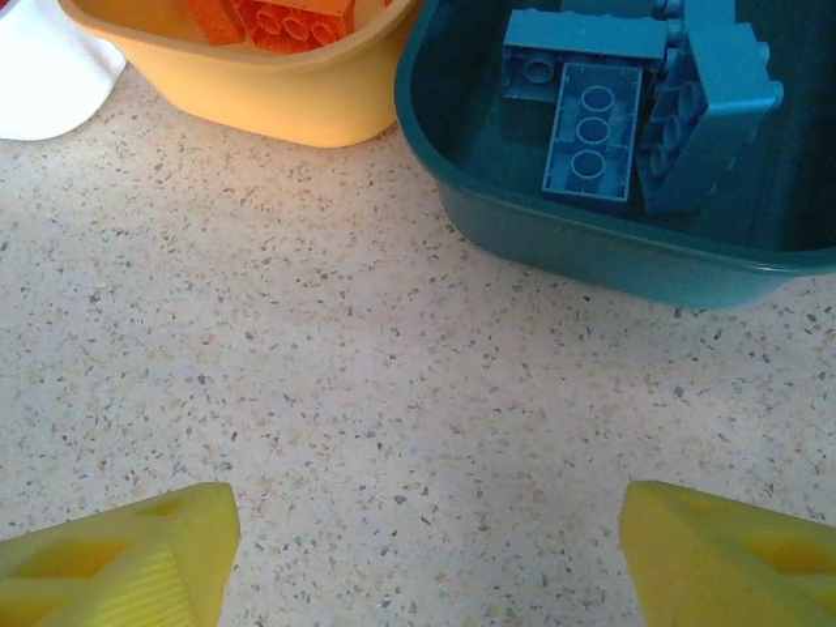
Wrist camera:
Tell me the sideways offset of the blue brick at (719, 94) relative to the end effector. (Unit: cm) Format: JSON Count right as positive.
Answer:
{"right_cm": 8.8}
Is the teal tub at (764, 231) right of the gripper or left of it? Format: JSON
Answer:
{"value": "right"}
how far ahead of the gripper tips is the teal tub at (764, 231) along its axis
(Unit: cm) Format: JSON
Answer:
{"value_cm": 12.7}
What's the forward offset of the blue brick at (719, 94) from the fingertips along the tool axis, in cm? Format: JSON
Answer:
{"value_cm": 9.8}
